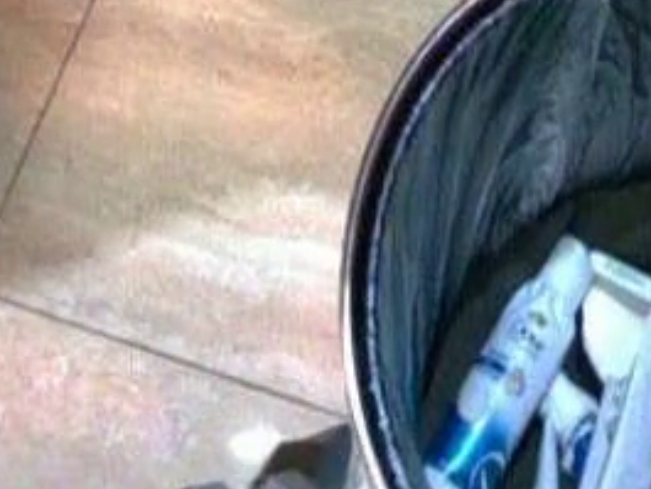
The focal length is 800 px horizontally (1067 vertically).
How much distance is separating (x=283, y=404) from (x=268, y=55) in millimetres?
217

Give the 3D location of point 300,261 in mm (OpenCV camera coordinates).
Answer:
(-16, 9, 598)

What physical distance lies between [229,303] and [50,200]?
0.522ft

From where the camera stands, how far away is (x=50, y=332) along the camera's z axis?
61.9cm

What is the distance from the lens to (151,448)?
0.58 metres

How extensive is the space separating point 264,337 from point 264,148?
11.5 centimetres

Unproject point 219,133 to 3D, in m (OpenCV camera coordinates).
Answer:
(-0.079, -0.065, 0.647)

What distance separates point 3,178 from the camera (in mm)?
670

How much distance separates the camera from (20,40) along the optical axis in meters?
0.71

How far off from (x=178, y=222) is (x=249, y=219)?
53mm

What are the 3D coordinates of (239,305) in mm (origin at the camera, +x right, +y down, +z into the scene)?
(-59, 32, 597)

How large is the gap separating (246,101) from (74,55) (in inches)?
5.89

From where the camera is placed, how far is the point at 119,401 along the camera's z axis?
1.943 feet

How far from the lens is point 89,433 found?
1.934ft

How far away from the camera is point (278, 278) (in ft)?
1.96

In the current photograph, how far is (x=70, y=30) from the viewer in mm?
705

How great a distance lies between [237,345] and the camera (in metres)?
0.59

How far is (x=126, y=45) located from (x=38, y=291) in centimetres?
16.4
